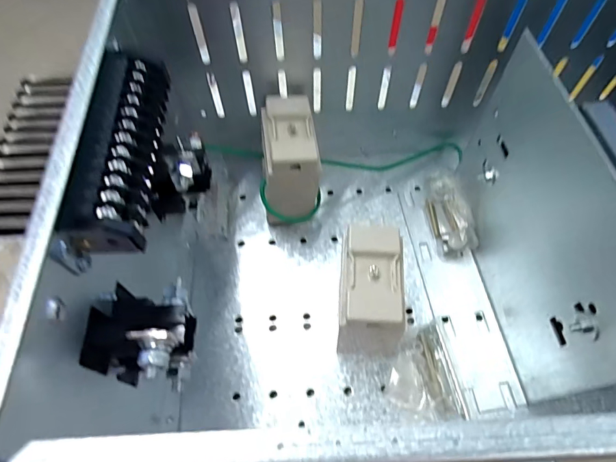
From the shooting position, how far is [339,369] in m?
0.29

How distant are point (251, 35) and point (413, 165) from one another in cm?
17.6

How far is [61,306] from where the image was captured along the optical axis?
168mm

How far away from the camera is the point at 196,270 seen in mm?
321

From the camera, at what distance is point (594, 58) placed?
0.959 feet

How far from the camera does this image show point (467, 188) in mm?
306

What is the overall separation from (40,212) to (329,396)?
0.678 ft

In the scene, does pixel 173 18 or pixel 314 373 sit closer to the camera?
pixel 173 18

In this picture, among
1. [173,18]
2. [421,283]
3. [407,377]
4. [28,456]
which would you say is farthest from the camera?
[421,283]

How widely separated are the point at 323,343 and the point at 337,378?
0.086 feet

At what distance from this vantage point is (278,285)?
0.32 m

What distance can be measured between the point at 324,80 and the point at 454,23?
9.2 centimetres

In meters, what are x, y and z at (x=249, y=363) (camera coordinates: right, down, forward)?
(-0.041, 0.093, 0.288)

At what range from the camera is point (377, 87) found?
308 millimetres

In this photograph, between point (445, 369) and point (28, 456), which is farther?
point (445, 369)

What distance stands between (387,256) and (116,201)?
14.6 cm

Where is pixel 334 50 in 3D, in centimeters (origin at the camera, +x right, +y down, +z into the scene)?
(1.8, -12.2, 27.7)

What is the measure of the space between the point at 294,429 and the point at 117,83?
0.23m

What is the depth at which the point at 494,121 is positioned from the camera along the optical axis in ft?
0.88

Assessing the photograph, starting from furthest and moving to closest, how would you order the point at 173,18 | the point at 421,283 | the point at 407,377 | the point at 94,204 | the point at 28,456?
the point at 421,283 → the point at 407,377 → the point at 173,18 → the point at 94,204 → the point at 28,456

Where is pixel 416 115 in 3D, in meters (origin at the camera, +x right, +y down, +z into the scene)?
(0.088, -0.094, 0.335)

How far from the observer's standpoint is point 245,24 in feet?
0.85

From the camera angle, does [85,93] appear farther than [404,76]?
No
